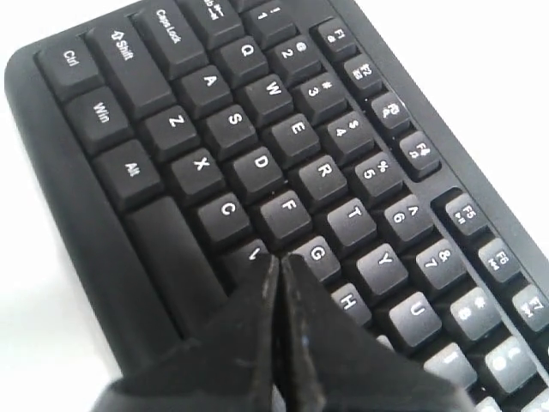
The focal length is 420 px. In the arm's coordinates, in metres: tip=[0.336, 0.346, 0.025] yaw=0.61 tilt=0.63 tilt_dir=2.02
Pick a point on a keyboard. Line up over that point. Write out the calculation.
Keyboard: pixel (258, 163)
Where the gripper would land: (269, 307)
Error right in the image ≈ -0.005 m
Error up in the image ≈ 0.050 m
Image right, in the arm's axes = (cos(yaw), sin(yaw)) = (cos(0.61), sin(0.61)) = (0.820, 0.573)
Image up, in the arm's axes = (-sin(yaw), cos(yaw)) = (-0.573, 0.820)
Move = error right × image right + error up × image up = -0.005 × (0.820, 0.573) + 0.050 × (-0.573, 0.820) = (-0.033, 0.038) m
Goal = tip + move = (0.336, 0.346) + (-0.033, 0.038) = (0.303, 0.384) m
Length of the move = √((-0.033)² + 0.038²) = 0.050 m
Lined up already (within 0.02 m)? 0.050 ≥ 0.02, so no
